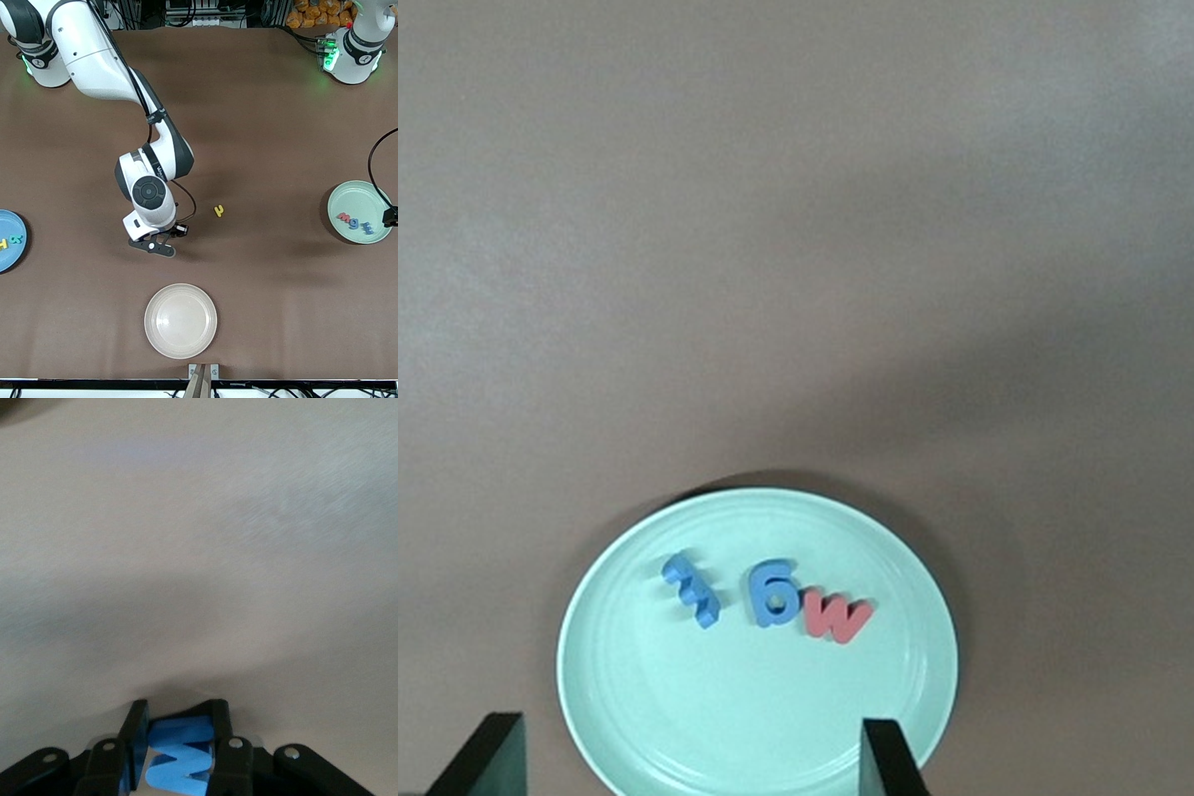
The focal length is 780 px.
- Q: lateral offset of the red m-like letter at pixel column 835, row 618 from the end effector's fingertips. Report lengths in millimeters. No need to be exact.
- 58 mm to the right
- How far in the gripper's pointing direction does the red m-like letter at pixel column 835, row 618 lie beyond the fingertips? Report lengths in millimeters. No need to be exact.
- 229 mm
